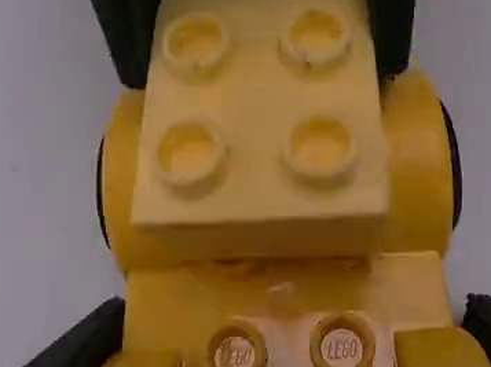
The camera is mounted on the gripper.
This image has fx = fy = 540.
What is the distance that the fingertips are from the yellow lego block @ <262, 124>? Around 4.3cm
